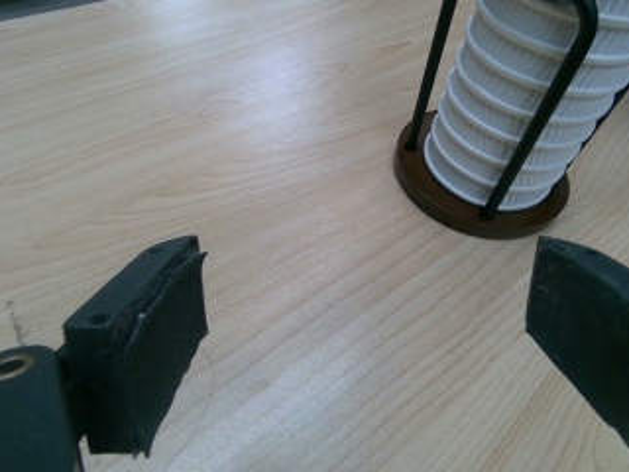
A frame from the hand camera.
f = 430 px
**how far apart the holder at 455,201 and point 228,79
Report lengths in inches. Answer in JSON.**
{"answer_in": 7.2}

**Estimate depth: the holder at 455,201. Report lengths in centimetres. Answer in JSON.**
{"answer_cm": 23.7}

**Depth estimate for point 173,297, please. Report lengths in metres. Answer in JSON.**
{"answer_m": 0.082}

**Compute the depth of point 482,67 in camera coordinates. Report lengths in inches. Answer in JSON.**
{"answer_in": 7.5}

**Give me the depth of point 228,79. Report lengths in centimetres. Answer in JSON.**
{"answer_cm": 30.8}

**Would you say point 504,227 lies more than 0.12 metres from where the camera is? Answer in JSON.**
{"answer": true}

